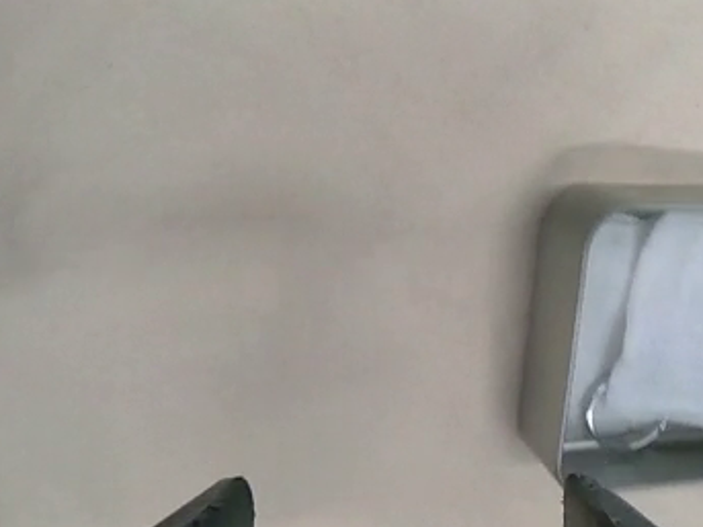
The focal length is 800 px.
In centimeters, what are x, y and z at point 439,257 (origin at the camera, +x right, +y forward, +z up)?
(2.5, 22.5, 0.2)

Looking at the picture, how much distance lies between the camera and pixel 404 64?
20.9 cm

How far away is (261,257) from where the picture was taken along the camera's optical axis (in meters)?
0.217

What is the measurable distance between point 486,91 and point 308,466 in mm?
118

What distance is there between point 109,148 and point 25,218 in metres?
0.026

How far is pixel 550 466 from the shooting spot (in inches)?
9.28

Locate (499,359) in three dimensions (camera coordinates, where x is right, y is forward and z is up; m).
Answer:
(0.045, 0.237, -0.029)

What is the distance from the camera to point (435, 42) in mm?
209

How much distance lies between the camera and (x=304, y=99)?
20.7 centimetres

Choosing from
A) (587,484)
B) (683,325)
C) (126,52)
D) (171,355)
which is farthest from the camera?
(683,325)

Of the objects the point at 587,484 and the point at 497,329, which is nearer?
the point at 587,484

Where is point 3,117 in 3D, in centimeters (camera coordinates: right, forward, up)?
(-7.9, 19.7, 3.2)

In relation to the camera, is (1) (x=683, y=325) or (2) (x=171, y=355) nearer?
(2) (x=171, y=355)

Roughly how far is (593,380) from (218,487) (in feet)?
0.485

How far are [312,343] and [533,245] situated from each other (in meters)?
0.069

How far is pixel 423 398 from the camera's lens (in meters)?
0.237

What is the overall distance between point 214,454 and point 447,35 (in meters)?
0.131

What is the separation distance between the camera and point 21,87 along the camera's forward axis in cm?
19.6

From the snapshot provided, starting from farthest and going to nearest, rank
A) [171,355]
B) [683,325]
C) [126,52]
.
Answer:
1. [683,325]
2. [171,355]
3. [126,52]

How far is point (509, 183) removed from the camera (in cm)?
22.3

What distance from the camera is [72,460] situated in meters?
0.223

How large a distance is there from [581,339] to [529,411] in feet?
0.089
